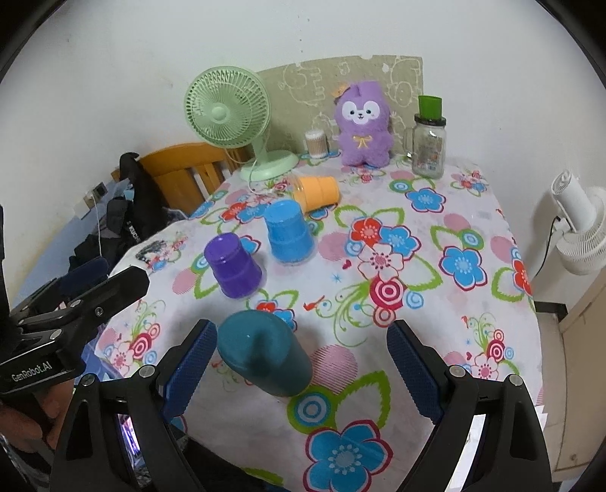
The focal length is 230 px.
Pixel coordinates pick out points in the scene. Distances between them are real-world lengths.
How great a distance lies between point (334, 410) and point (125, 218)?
1053 millimetres

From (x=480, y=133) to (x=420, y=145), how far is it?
0.802ft

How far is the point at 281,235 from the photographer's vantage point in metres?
0.32

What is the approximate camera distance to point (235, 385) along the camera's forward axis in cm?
23.9

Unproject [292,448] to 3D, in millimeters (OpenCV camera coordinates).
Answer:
(-8, 192, 178)

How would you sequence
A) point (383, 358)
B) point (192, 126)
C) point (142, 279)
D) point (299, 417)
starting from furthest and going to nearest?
point (192, 126) → point (383, 358) → point (299, 417) → point (142, 279)

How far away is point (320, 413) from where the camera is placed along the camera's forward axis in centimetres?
20.2

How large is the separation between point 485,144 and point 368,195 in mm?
417

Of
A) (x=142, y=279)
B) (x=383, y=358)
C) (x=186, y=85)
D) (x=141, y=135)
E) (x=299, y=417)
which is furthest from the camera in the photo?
(x=141, y=135)

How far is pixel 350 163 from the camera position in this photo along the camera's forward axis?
1.777 ft

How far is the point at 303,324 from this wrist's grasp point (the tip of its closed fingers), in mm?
159

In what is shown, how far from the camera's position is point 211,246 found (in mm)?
299

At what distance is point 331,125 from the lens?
581mm

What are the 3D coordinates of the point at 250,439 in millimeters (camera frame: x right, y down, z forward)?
(-54, 193, 189)

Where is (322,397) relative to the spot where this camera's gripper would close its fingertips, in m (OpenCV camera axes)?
(0.021, 0.109, 0.084)

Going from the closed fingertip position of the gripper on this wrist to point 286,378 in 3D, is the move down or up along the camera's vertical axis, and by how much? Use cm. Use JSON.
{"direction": "down", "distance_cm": 5.9}

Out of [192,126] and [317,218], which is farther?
[192,126]

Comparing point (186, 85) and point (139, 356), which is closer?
point (139, 356)

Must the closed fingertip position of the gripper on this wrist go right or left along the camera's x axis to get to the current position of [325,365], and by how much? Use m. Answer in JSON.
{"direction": "right", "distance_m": 0.026}

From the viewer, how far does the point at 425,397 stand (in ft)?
0.22

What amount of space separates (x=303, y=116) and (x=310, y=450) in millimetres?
727

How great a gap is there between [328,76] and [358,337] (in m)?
0.61

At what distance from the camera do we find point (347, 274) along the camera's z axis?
321 mm

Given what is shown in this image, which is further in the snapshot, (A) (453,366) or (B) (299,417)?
(B) (299,417)

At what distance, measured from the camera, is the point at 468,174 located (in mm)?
443

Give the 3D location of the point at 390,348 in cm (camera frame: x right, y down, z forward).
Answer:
(4.6, 4.6, 10.7)

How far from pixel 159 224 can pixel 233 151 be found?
54.5cm
